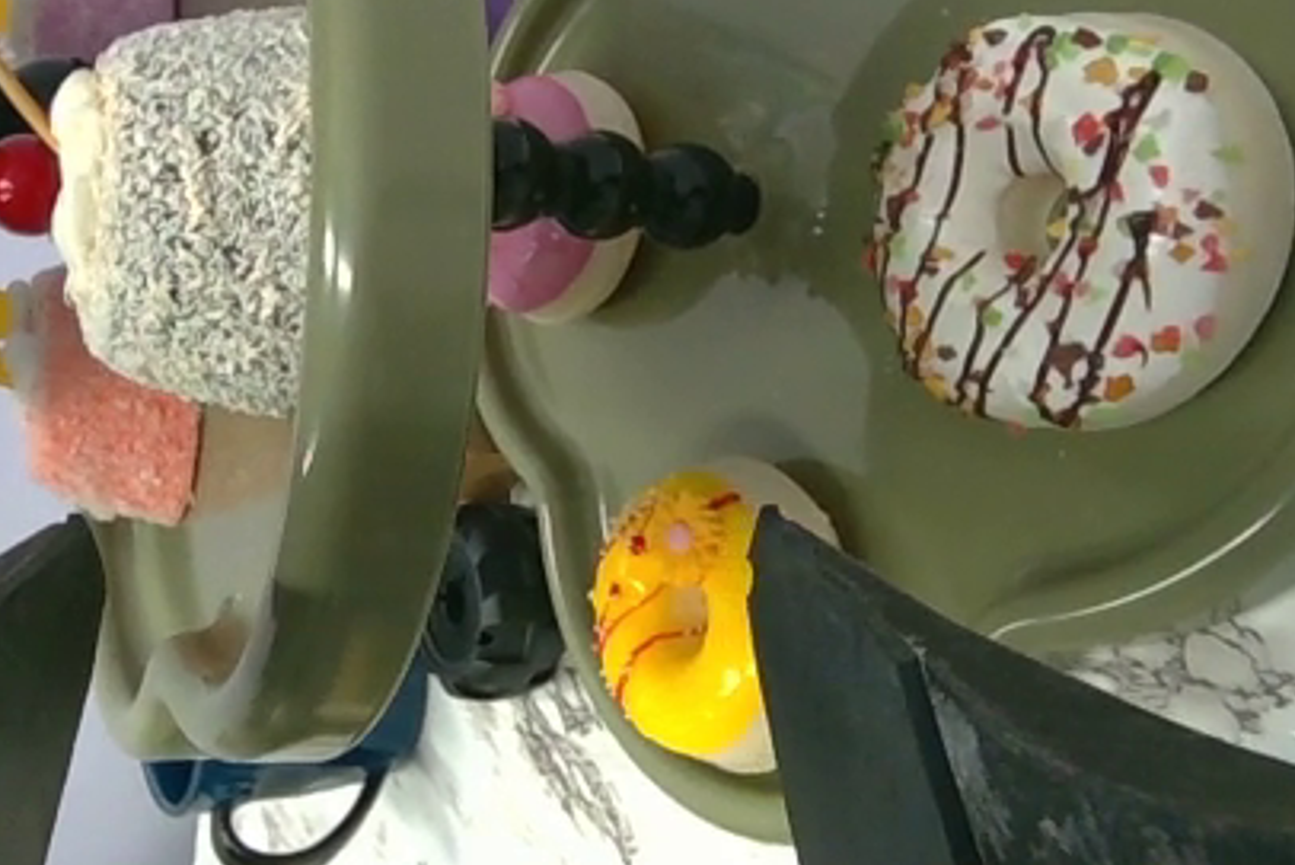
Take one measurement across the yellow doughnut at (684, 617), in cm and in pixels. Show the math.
Real size: about 6.2 cm
Edge pixels: (674, 751), (704, 469)
Apparent size = sqrt((704 - 674)^2 + (751 - 469)^2) = 284 px
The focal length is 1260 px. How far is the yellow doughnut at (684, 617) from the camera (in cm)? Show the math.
Depth = focal length * real size / apparent size = 1260 * 6.2 / 284 = 27.5 cm
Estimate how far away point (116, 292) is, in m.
0.155
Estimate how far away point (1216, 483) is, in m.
0.193
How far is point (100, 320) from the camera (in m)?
0.160
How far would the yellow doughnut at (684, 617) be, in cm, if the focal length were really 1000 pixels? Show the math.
Depth = focal length * real size / apparent size = 1000 * 6.2 / 284 = 21.8 cm
